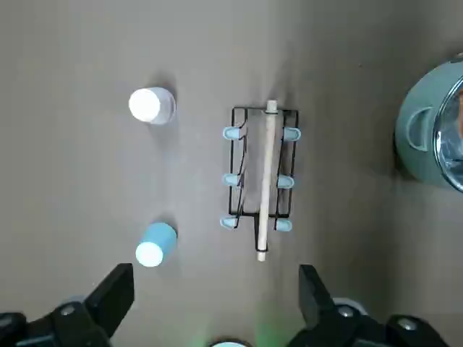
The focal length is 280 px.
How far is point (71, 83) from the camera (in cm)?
57.5
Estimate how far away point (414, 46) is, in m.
0.528
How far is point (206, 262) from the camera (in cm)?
64.8
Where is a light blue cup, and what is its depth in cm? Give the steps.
Position in the image: (158, 242)
Edges: (145, 266), (167, 225)
Apparent size = sqrt((167 - 145)^2 + (266 - 225)^2) = 47 px
True size ≈ 9.6 cm
Depth = focal length * true size / apparent size = 280 * 9.6 / 47 = 57.2 cm
